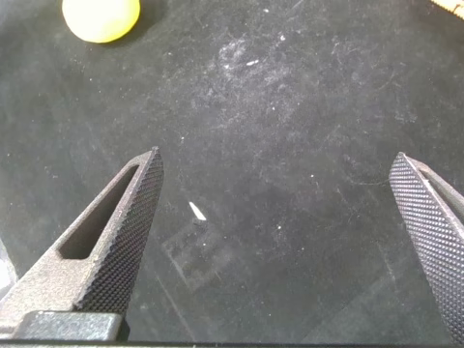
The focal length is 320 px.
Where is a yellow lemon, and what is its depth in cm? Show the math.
Pixel: (101, 19)
Edge pixels: (66, 21), (135, 21)
Span in the image = 135 − 66 = 69 px
Real span ≈ 7.1 cm
Depth = focal length × real span ÷ span in the image = 320 × 7.1 ÷ 69 = 32.9 cm
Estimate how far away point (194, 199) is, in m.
0.28
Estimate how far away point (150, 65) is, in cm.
33.6
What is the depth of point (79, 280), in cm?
8.0
